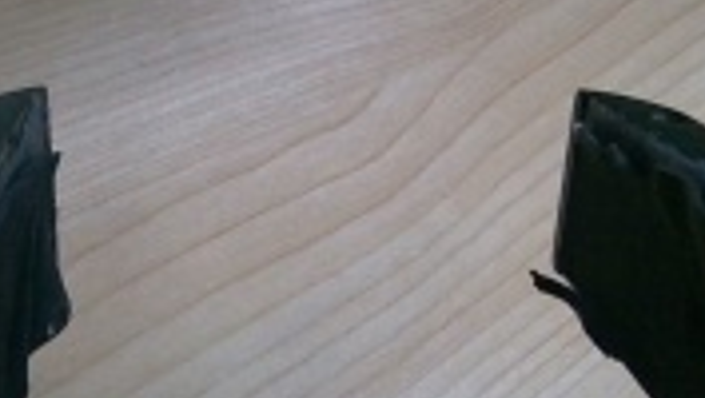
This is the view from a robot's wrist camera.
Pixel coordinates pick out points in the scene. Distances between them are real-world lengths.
the point at 332,113 → the point at 213,300 length ... 1.9 inches
estimated depth of the point at 460,129 ... 7.9 inches
distance the point at 113,5 to the point at 396,185 ... 2.8 inches
the point at 328,380 to the point at 460,129 dist ... 2.6 inches
